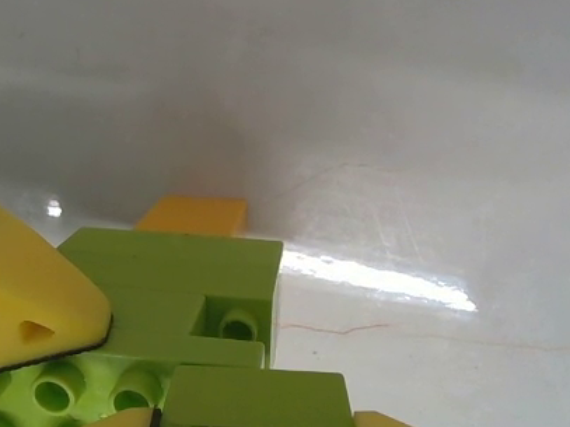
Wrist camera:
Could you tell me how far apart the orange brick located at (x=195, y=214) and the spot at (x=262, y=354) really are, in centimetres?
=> 8.6 cm
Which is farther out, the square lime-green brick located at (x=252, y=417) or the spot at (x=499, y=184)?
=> the spot at (x=499, y=184)
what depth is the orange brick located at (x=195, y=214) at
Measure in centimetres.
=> 18.5 cm
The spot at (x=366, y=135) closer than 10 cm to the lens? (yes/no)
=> no
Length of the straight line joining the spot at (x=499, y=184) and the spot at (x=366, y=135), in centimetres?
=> 4.9 cm
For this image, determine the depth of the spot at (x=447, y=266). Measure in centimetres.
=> 20.5 cm
